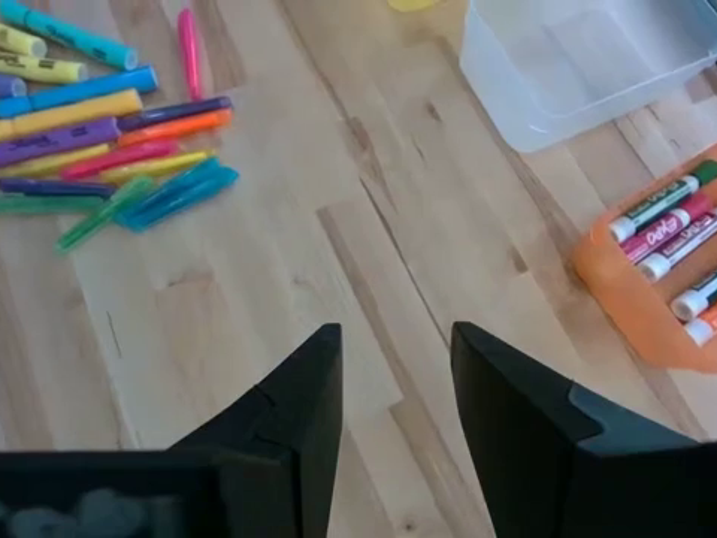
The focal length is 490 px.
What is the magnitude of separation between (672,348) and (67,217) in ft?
1.438

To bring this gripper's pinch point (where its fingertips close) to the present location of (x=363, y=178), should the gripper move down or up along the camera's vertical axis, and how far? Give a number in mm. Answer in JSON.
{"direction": "up", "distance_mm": 90}

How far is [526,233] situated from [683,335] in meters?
0.128

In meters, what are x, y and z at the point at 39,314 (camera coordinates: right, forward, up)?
(-0.222, 0.339, -0.032)

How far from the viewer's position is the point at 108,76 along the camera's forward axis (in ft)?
1.247

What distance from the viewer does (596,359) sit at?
14.12 inches

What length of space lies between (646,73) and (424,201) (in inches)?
9.80

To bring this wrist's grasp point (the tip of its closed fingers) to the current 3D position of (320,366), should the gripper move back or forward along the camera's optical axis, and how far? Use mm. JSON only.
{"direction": "back", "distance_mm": 25}

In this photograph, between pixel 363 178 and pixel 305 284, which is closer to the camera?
pixel 305 284

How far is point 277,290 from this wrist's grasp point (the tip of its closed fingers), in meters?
0.257

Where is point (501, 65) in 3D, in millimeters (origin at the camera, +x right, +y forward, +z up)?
(107, 362, 152)

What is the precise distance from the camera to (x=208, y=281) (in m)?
0.355

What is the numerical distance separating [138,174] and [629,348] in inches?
15.45

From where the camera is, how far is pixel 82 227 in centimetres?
35.3

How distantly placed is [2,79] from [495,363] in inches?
17.45

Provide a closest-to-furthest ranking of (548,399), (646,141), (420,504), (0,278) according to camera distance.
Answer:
(548,399) → (420,504) → (0,278) → (646,141)

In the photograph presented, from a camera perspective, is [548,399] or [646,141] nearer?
[548,399]

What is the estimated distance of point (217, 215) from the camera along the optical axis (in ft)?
1.214

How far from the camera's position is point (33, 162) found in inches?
14.29

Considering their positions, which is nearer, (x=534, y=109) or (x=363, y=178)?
(x=534, y=109)

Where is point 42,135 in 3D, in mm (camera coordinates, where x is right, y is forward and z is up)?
(-236, 362, 100)

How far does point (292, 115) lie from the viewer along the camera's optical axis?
1.313 ft

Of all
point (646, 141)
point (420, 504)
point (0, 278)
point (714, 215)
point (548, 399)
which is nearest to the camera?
point (548, 399)

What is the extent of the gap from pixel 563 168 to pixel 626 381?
0.176 metres

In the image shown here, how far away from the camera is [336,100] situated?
1.336 ft

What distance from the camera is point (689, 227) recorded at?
380 mm

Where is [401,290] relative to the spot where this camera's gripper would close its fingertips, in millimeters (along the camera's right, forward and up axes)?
(21, 254, 2)
